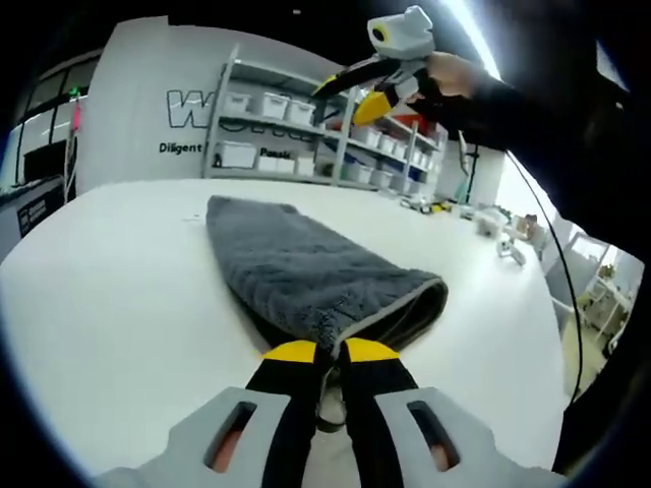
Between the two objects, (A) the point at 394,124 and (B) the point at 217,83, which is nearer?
(B) the point at 217,83

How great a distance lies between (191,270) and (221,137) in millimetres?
2438

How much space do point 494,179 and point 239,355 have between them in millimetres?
6003

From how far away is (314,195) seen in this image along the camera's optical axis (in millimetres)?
828

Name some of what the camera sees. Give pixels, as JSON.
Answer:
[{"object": "white table", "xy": [112, 285]}, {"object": "folded grey towel", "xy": [305, 269]}]

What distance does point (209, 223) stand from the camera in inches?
12.18

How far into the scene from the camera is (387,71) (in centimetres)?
24.0

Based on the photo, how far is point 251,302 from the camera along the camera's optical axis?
161 mm

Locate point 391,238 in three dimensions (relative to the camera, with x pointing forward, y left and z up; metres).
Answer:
(0.474, -0.139, 0.013)

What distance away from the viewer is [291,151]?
260.3cm

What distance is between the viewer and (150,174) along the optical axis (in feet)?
5.499

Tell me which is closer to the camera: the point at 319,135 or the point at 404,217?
the point at 404,217

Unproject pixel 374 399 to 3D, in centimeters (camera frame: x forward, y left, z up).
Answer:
(6.1, -1.6, -5.4)

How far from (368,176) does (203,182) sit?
2.623 m

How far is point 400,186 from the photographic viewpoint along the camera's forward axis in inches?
141.30

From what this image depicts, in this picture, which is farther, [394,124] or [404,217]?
[394,124]

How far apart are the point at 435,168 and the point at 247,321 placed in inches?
200.81

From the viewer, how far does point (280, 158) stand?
8.351 ft
